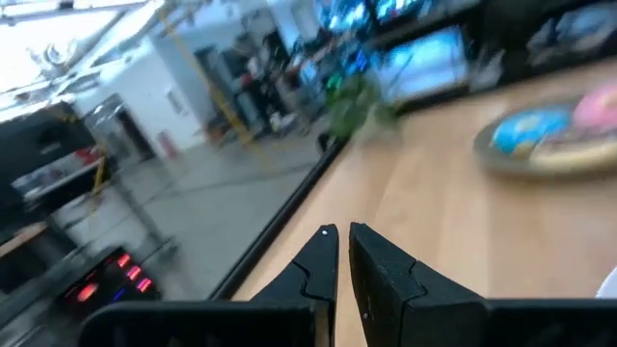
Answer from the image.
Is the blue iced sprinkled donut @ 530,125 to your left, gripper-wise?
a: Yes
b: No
b
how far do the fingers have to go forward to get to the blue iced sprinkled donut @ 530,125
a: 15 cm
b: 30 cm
b
